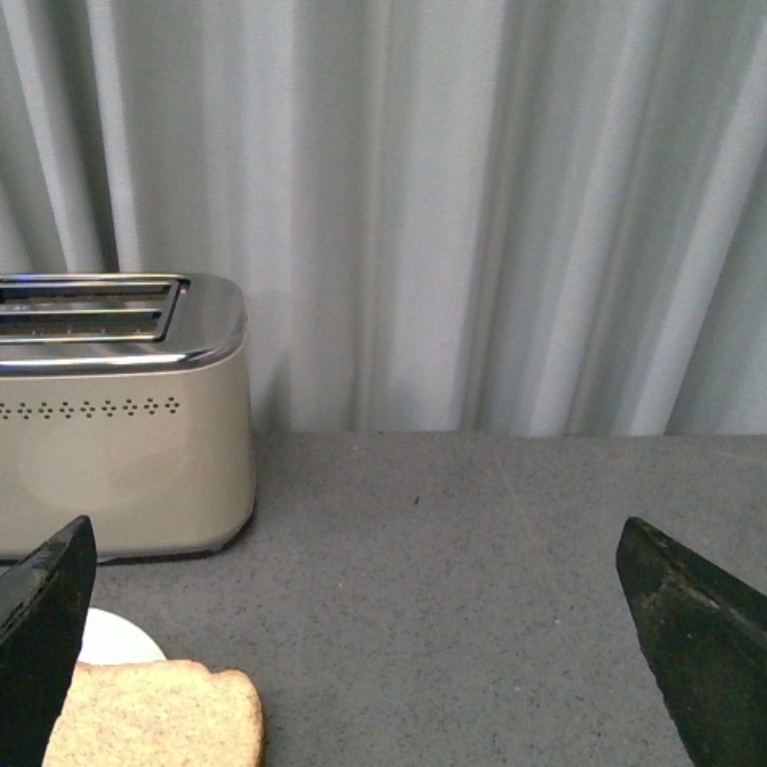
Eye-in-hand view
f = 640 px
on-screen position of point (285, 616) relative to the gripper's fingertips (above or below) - below
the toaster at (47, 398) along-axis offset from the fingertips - 0.267 meters
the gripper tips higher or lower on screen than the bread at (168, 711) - higher
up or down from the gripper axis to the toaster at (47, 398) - down
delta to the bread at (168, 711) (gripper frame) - left by 0.076 meters; down by 0.258 meters; forward by 0.137 meters
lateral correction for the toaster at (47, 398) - left
